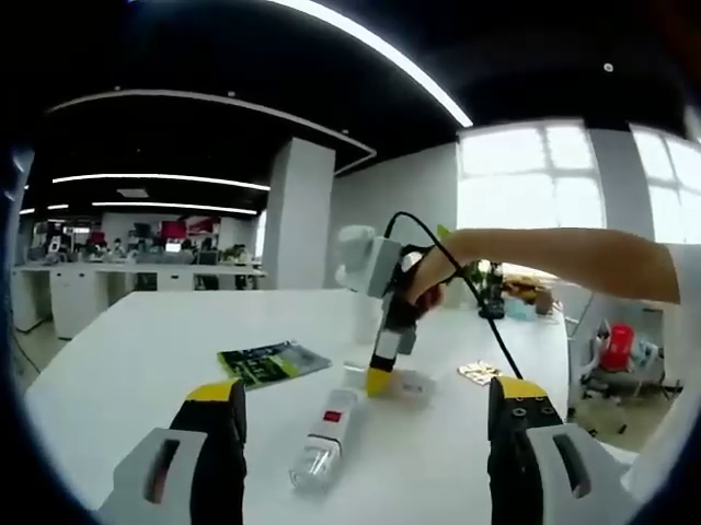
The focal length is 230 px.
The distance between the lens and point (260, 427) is 6.9 inches.
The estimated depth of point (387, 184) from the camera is 124.9 inches.
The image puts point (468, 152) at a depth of 87.9 inches.
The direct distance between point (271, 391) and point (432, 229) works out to 104.5 inches.
